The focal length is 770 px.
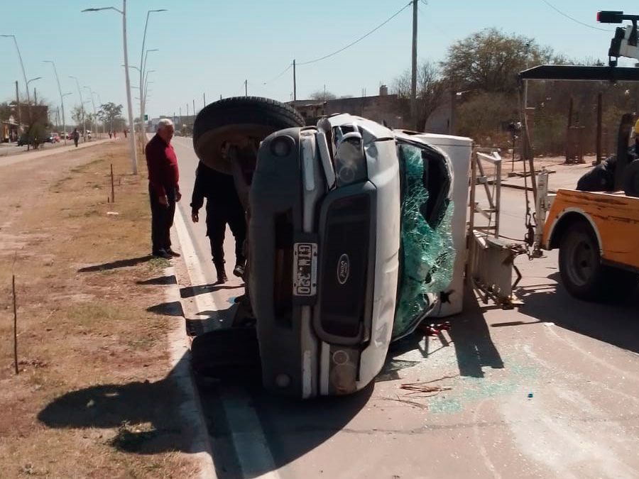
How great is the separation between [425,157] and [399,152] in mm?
470

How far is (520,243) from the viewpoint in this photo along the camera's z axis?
29.3 ft

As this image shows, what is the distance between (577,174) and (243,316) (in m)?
21.9

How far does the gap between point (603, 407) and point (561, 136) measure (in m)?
32.0

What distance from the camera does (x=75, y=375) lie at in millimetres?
5395

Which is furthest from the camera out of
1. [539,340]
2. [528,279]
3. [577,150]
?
[577,150]

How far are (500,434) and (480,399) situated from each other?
0.57m

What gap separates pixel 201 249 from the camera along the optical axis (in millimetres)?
11710

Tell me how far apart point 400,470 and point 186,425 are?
4.23 feet

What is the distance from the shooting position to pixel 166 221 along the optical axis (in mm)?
10105

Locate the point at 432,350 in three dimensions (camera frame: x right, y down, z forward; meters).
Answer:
(0.91, 0.90, 6.26)

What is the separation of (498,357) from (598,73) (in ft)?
13.3

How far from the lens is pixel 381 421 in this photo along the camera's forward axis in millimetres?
4841

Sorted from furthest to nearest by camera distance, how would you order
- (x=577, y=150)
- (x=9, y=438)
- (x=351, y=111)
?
1. (x=351, y=111)
2. (x=577, y=150)
3. (x=9, y=438)

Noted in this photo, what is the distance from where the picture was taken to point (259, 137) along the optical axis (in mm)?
6089

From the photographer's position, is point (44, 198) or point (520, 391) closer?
point (520, 391)

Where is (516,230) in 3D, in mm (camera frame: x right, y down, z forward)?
(3311, -155, 12959)

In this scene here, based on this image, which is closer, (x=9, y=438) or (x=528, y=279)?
(x=9, y=438)

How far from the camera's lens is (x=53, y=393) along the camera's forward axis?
5032 mm

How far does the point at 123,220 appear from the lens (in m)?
14.2

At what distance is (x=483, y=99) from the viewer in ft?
142

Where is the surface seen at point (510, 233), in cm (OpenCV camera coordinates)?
(311, -9, 1253)

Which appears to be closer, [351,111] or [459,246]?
[459,246]
